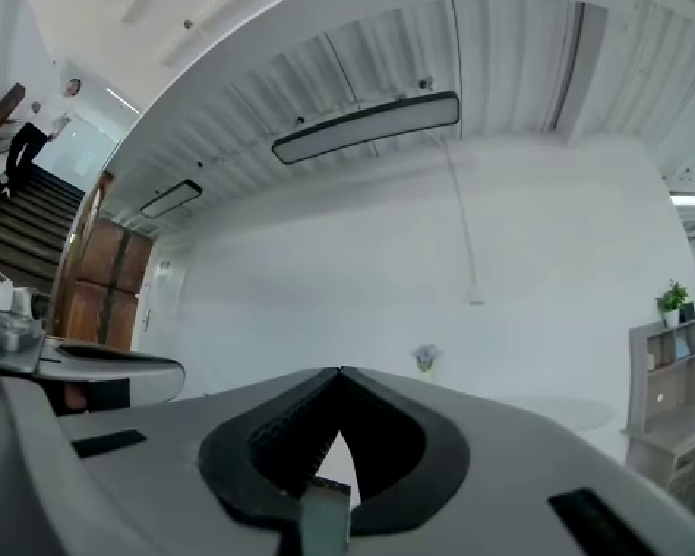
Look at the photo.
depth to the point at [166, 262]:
107.6 in
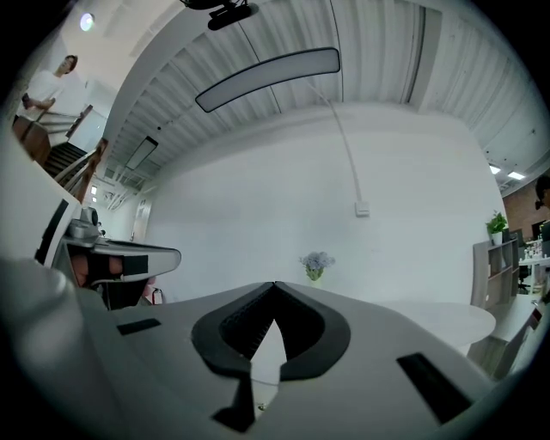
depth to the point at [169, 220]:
58.6 in
